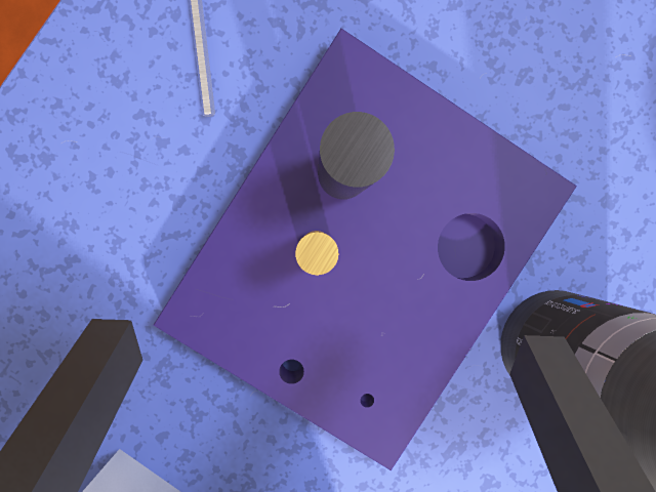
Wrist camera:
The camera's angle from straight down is 3°.
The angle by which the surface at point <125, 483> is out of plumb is 0°.
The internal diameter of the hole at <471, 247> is 1.1 inches.
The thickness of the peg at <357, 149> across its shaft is 0.8 inches.
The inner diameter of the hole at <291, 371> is 0.4 inches.
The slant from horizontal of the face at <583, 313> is 90°.
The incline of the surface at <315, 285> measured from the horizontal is 0°.
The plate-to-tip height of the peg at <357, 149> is 2.3 inches.
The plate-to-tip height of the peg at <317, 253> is 1.7 inches.
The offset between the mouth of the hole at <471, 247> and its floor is 0.4 inches.
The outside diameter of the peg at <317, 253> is 0.5 inches.
